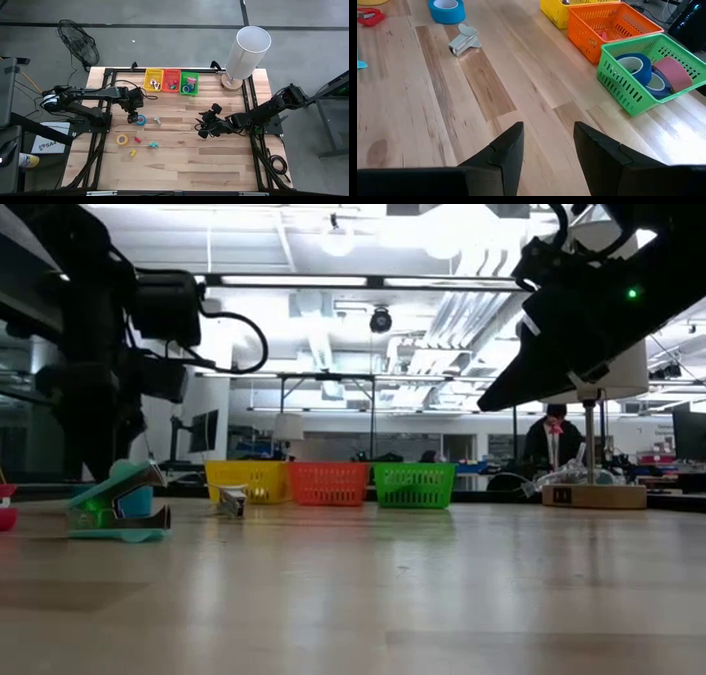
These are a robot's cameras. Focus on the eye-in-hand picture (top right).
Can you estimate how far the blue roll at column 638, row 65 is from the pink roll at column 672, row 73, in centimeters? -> The estimated distance from the blue roll at column 638, row 65 to the pink roll at column 672, row 73 is 4.9 centimeters.
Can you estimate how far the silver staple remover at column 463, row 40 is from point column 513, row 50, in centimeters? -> The estimated distance from the silver staple remover at column 463, row 40 to point column 513, row 50 is 8.2 centimeters.
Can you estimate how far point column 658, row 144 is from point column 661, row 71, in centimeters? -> The estimated distance from point column 658, row 144 to point column 661, row 71 is 10.9 centimeters.
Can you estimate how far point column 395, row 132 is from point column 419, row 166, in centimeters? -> The estimated distance from point column 395, row 132 to point column 419, row 166 is 5.1 centimeters.
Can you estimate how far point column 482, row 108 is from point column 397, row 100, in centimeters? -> The estimated distance from point column 482, row 108 to point column 397, row 100 is 10.3 centimeters.
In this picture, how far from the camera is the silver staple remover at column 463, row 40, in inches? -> Looking through the camera, the silver staple remover at column 463, row 40 is about 10.8 inches away.
